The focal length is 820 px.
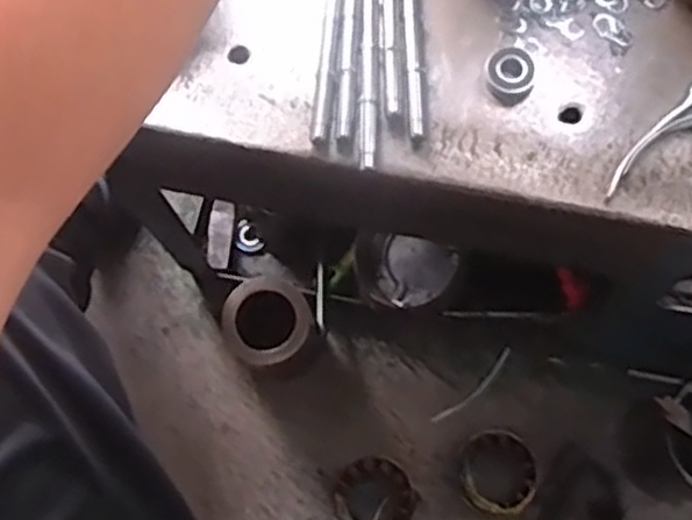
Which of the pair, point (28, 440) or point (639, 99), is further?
point (639, 99)

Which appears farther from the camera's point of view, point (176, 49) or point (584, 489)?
point (584, 489)

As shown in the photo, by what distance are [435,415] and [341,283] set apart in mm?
181

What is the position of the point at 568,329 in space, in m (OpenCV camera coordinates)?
(0.250, 0.079, 0.918)

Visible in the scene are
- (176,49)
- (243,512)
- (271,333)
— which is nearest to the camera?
(176,49)

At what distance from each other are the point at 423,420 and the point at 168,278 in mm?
335

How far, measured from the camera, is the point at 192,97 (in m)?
0.541

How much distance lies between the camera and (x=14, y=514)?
47.9 centimetres

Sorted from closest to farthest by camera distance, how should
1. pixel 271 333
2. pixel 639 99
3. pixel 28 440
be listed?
pixel 28 440 < pixel 639 99 < pixel 271 333

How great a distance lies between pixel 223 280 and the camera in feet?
3.038

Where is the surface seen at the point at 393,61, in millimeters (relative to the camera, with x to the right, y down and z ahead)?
(31, -131, 535)

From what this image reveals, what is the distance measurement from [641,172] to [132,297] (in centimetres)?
62.8

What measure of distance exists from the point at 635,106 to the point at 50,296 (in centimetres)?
39.5

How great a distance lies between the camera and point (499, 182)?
523 millimetres

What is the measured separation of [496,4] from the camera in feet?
1.820

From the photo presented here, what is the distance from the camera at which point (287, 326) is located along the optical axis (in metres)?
0.810

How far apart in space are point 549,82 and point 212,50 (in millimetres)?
227

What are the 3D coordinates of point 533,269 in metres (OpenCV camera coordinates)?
(0.206, 0.010, 0.895)

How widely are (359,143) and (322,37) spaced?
78mm

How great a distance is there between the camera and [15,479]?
48.0 centimetres

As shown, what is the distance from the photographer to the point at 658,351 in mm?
890

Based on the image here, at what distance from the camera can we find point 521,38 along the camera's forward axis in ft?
1.786

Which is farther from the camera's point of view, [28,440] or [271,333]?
[271,333]
